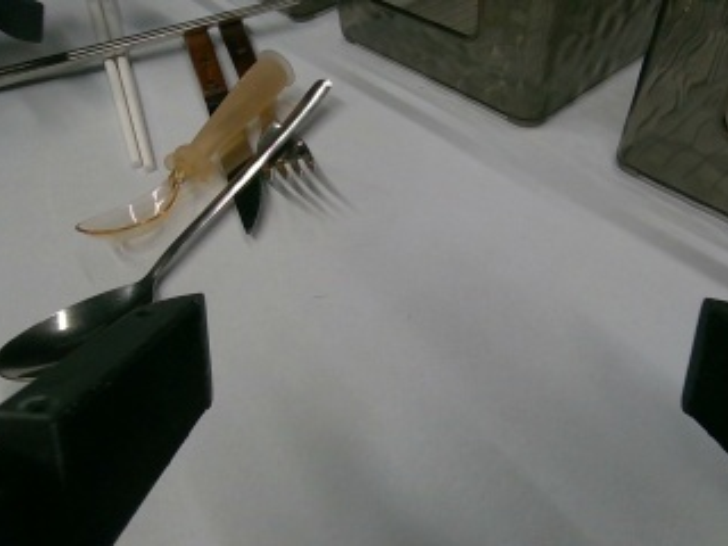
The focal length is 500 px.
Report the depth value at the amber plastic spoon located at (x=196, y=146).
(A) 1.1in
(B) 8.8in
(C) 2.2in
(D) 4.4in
(B)
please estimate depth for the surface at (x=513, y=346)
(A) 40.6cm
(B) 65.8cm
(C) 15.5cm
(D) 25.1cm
(C)
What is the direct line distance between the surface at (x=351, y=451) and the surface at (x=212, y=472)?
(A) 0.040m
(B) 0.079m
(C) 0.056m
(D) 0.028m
(A)
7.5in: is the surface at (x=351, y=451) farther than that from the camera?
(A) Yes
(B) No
(B)
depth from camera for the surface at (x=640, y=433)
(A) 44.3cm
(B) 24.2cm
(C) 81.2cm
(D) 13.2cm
(D)
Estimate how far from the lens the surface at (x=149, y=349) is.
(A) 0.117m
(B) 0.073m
(B)
